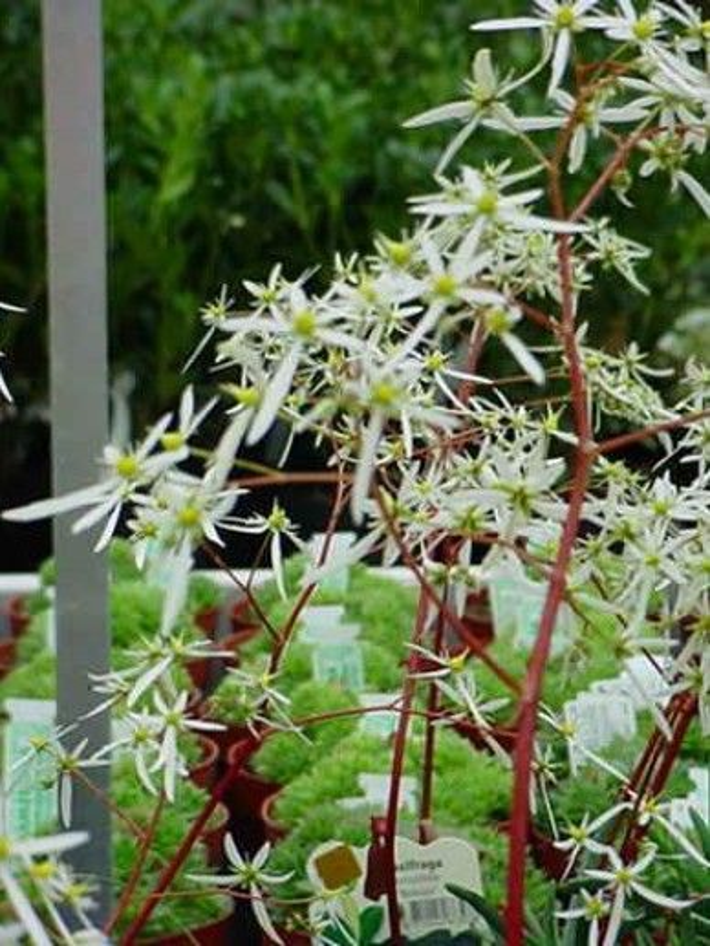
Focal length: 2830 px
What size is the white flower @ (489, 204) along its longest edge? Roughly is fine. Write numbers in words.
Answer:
Five centimetres
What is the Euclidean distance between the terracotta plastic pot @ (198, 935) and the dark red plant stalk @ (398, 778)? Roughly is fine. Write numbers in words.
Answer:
Twenty centimetres
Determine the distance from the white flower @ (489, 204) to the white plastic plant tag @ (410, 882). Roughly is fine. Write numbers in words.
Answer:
Thirty-one centimetres
